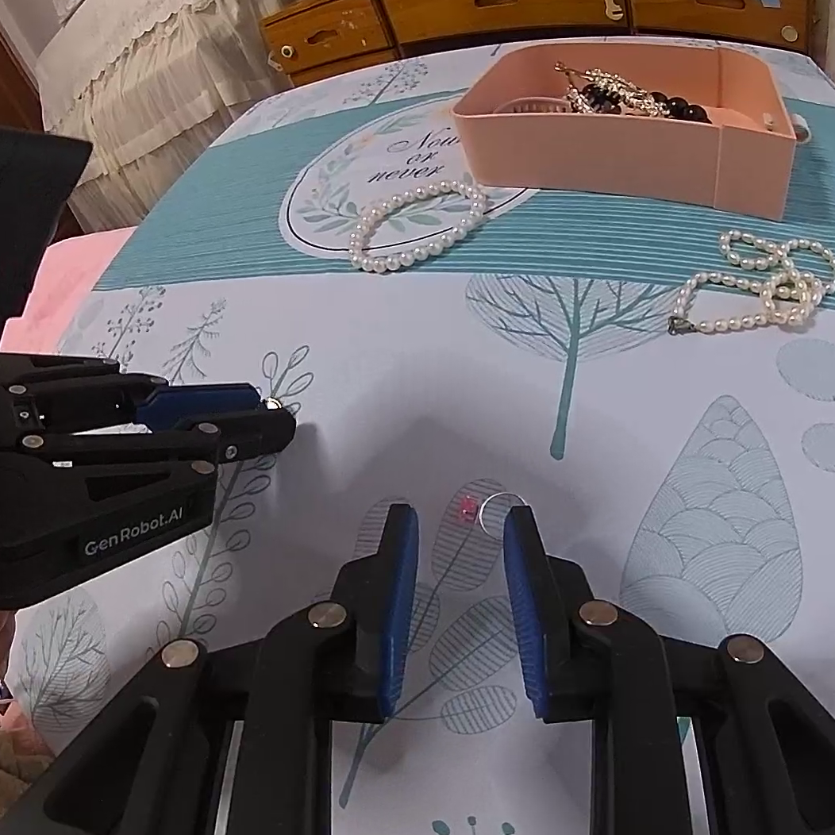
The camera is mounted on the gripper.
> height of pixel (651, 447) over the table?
0 mm.
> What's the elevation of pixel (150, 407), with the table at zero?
51 mm.
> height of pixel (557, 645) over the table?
66 mm.
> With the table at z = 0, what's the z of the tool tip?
27 mm.
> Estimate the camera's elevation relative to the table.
152 mm.
